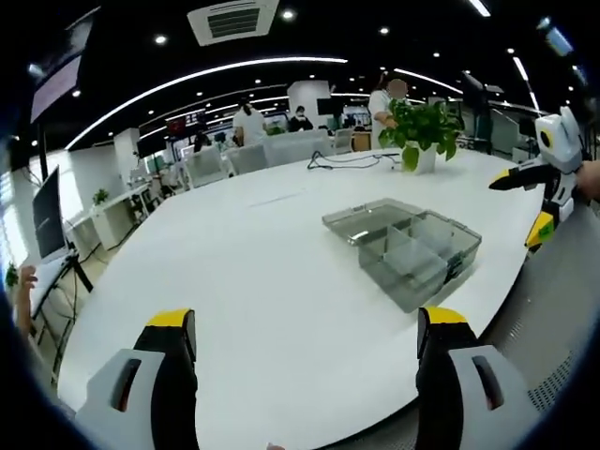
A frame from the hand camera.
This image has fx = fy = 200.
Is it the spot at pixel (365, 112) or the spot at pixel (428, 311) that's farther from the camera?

The spot at pixel (365, 112).

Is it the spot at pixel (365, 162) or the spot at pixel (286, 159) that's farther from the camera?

The spot at pixel (286, 159).

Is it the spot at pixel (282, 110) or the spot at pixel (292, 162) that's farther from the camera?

The spot at pixel (282, 110).

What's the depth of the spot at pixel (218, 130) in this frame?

Approx. 15.0 feet.

